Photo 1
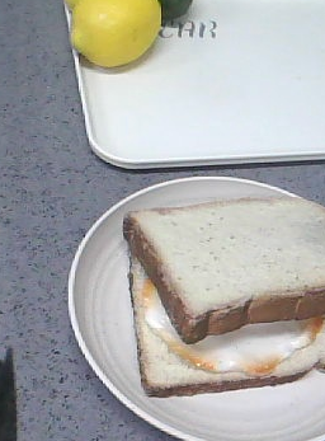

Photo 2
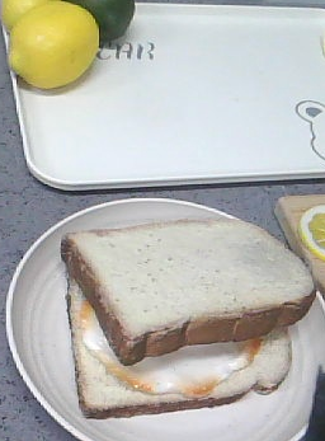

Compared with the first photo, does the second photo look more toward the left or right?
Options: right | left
right

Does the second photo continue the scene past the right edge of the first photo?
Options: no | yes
yes

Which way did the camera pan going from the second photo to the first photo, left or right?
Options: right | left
left

